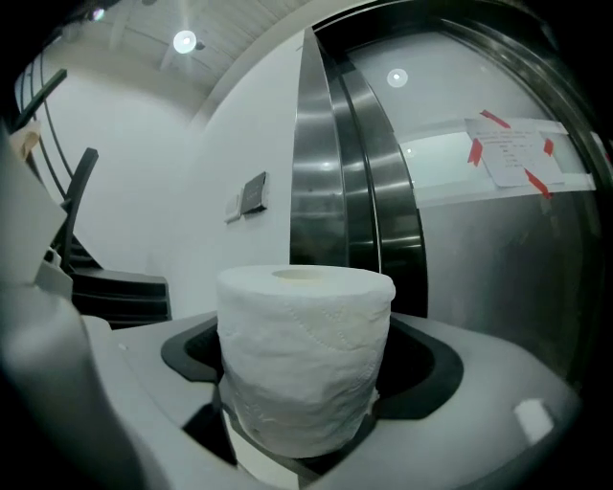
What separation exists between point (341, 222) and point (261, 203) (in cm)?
20.7

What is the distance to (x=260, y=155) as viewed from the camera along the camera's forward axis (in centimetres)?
36.2

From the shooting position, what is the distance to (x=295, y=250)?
0.578 feet

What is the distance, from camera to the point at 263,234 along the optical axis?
0.292m

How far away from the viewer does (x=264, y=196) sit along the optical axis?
0.300 m

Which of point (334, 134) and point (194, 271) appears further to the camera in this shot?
point (194, 271)

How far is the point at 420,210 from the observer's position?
276 mm

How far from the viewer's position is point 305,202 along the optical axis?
0.178m

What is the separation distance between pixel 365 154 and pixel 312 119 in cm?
22.4

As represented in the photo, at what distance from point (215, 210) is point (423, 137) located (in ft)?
2.290

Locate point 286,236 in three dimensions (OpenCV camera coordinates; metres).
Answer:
(-0.035, -0.011, 0.253)

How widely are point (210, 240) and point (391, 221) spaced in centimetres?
56.6

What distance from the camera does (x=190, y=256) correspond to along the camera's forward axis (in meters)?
0.582

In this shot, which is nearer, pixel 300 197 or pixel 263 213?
pixel 300 197

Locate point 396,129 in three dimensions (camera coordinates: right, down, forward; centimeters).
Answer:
(26.5, -33.7, 32.2)

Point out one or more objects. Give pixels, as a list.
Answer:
- white toilet paper roll [305,360]

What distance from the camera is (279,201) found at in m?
0.280

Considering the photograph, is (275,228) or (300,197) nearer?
(300,197)
